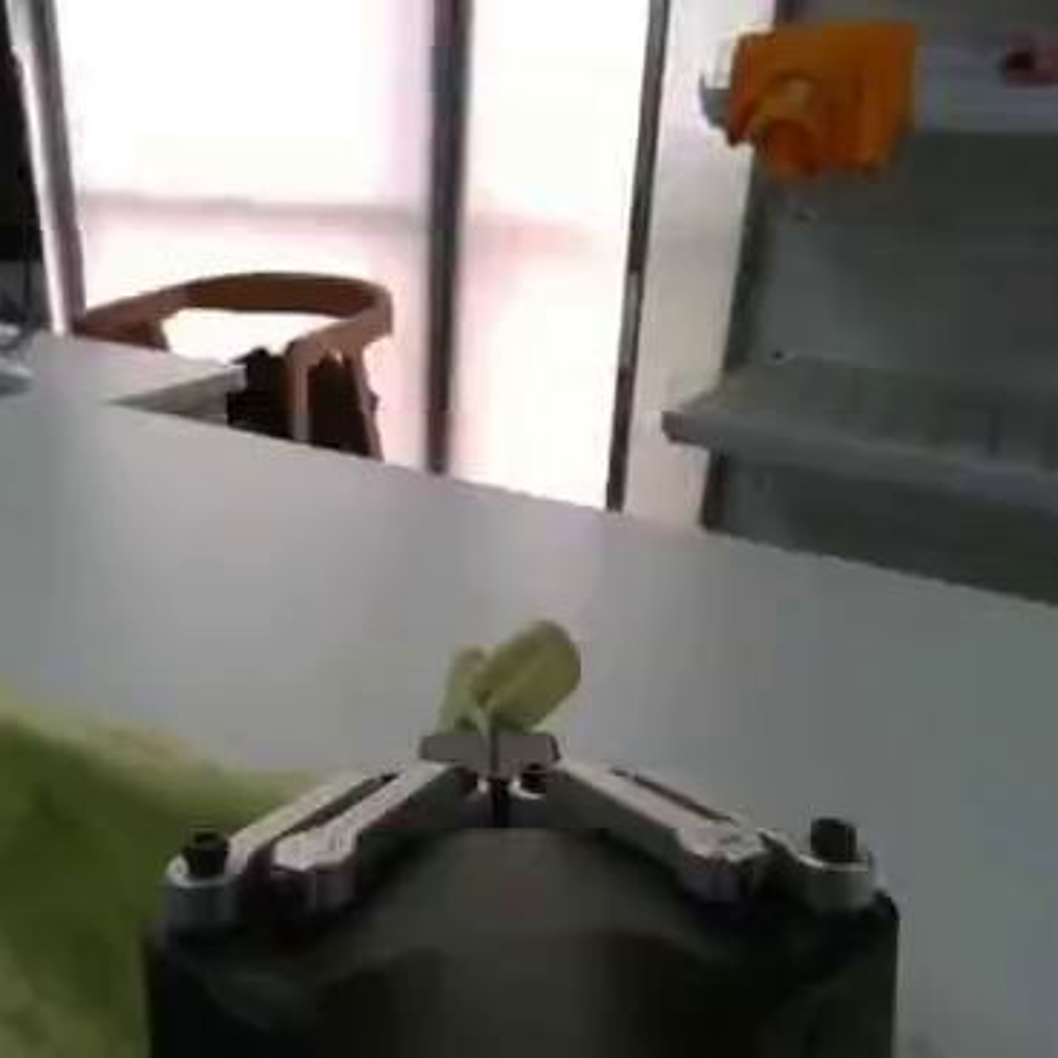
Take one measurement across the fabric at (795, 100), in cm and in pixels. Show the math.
Physical size ~ 18.3 cm
Endpoints: (728, 100), (912, 100)
Size in the image = 912 - 728 = 184 px
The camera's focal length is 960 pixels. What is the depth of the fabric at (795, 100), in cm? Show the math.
Distance = focal length * physical size / size in the image = 960 * 18.3 / 184 = 95.5 cm
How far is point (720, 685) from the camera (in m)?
0.441
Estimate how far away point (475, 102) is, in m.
1.820
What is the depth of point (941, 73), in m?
1.067
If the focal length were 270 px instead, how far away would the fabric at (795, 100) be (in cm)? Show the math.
Distance = focal length * physical size / size in the image = 270 * 18.3 / 184 = 26.9 cm
